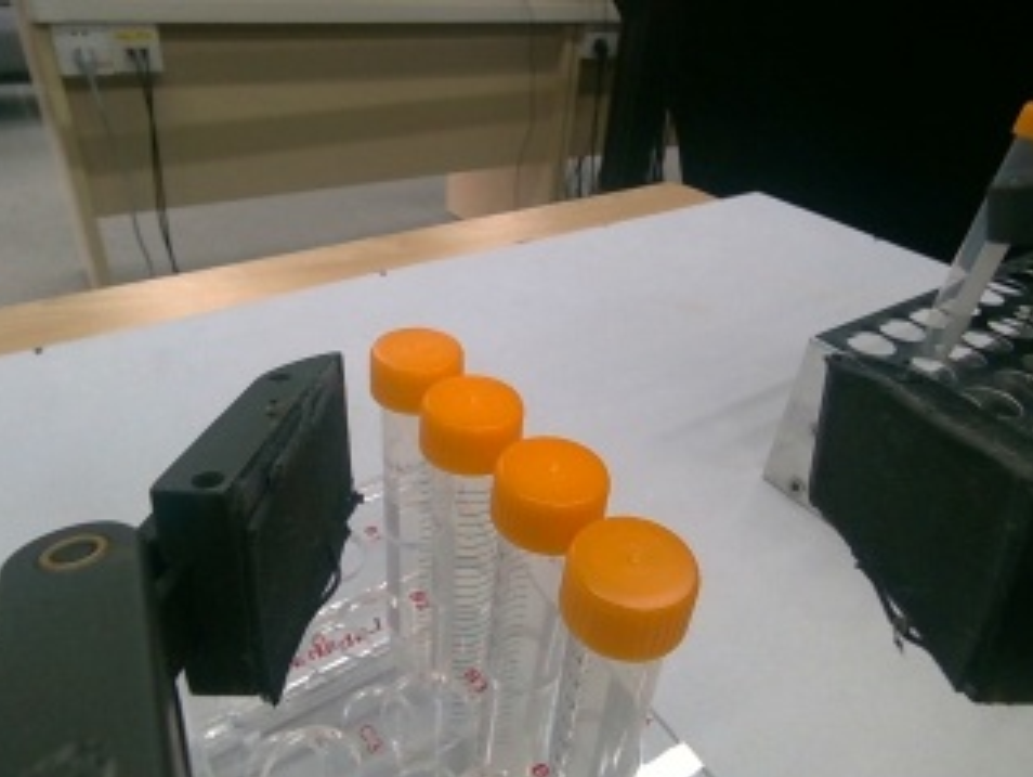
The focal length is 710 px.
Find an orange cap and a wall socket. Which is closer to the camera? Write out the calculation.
Orange cap: at (631, 577), depth ≈ 10.6 cm
Wall socket: at (102, 43), depth ≈ 127.7 cm
Compare the depths: 10.6 < 127.7
Closer to the camera: orange cap
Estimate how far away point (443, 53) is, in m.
1.622
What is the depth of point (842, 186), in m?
1.230
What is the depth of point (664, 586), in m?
0.105
